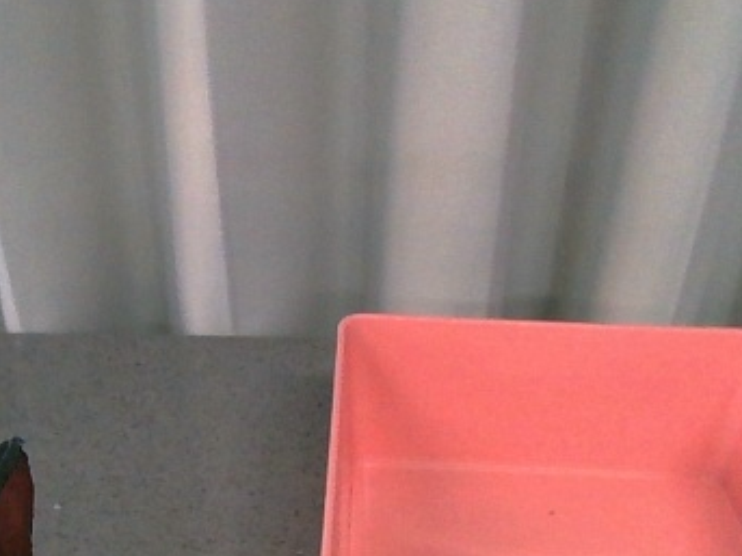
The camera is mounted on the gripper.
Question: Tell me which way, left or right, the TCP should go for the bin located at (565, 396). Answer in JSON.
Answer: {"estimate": "right"}

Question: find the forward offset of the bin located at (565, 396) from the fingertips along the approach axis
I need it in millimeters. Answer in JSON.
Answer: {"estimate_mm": 319}

